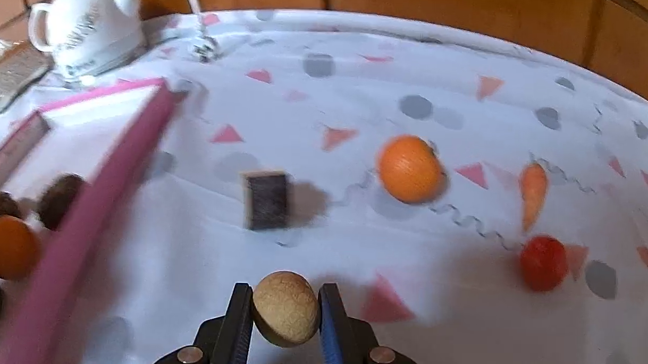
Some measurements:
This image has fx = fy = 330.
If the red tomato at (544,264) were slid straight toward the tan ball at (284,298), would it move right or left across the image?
left

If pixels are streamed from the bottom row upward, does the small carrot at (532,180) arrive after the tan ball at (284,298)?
yes

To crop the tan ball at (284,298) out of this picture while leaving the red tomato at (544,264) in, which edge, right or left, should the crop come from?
left

